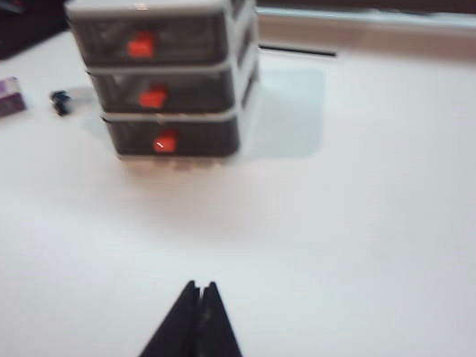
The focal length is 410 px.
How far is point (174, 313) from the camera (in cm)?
8.5
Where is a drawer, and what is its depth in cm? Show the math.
Pixel: (165, 59)
Opposite edges: (78, 44), (225, 37)
Span in pixels = √((225 − 78)² + (44 − 37)²) = 147 px
Physical span ≈ 12.5 cm
Depth = focal length × physical span / span in pixels = 410 × 12.5 / 147 = 34.9 cm
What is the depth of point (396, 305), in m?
0.257
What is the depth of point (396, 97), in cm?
45.7
